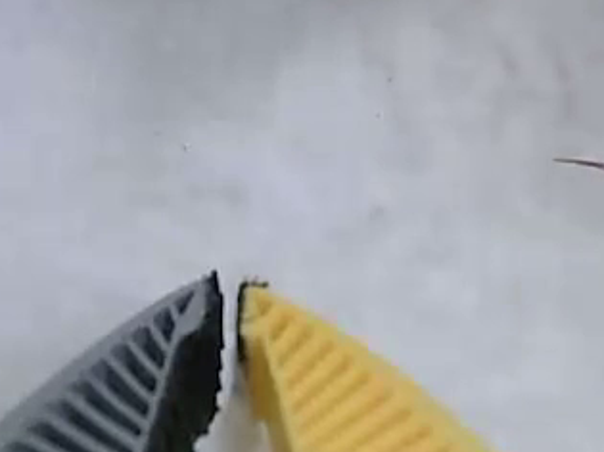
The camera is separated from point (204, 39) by 18.7 centimetres.
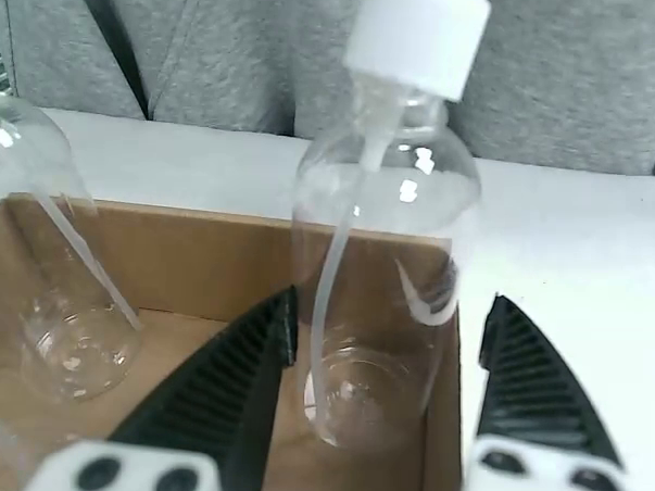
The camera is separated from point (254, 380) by 10.3 centimetres.
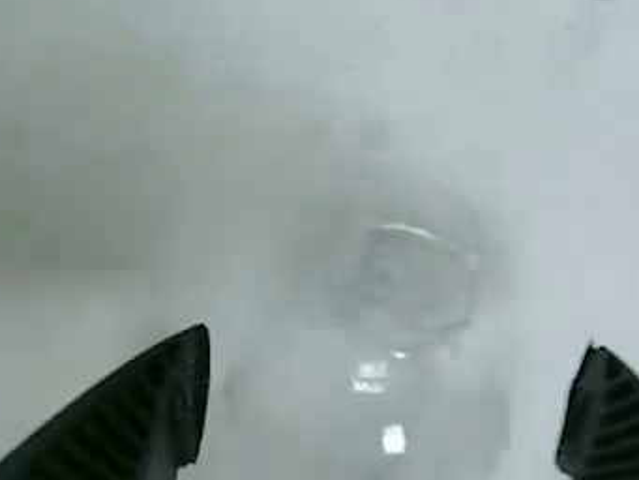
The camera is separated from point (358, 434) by 14.6 centimetres.
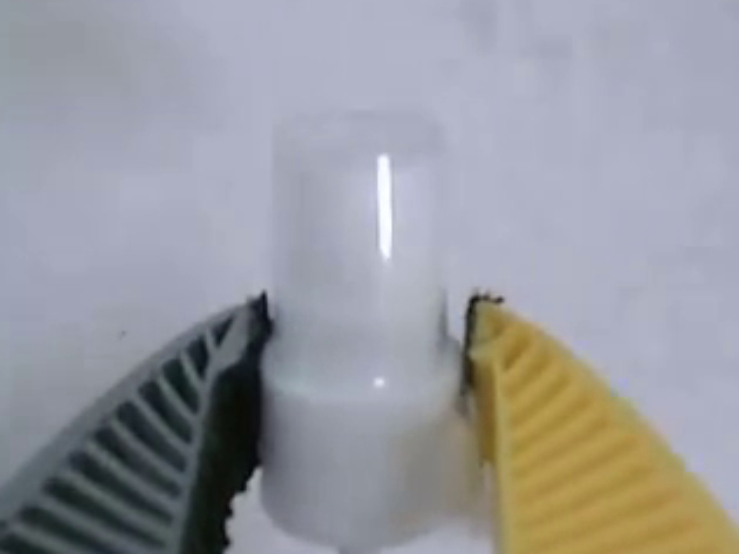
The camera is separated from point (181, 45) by 17.0 centimetres.
